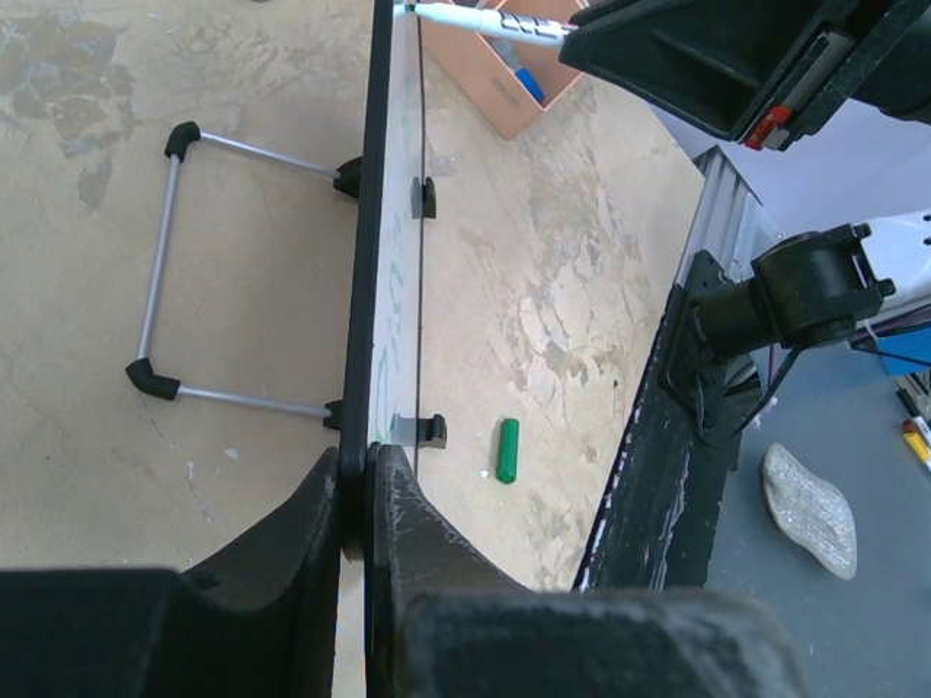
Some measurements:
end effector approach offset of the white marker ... 19.6 centimeters
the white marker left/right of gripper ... right
